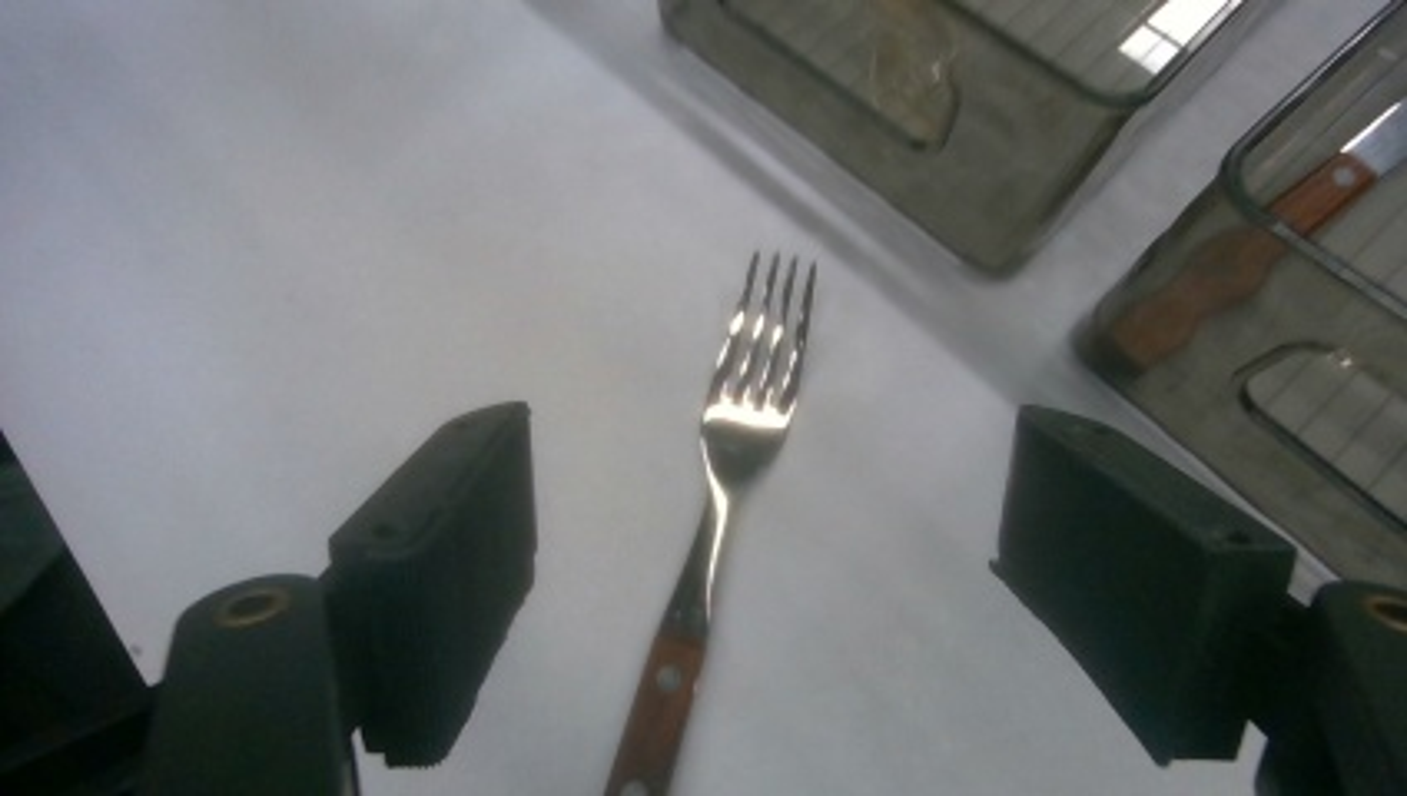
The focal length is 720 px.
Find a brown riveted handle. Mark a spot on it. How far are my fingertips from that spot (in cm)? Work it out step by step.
Where the fingertips would meet: at (759, 440), depth ≈ 11.2 cm
Brown riveted handle: at (648, 754), depth ≈ 17.6 cm
Ahead = object depth - fingertip depth = 17.6 - 11.2 = 6.4 cm
Right of the fingertips ≈ -2.2 cm
Down from the fingertips ≈ 8.1 cm
Distance = √(ahead² + right² + down²) = √(6.4² + (-2.2)² + 8.1²) = 10.6 cm
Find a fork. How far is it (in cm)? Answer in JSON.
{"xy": [748, 406], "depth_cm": 20.5}
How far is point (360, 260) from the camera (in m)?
0.228
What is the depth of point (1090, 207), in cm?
22.0
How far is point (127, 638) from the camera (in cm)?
19.2
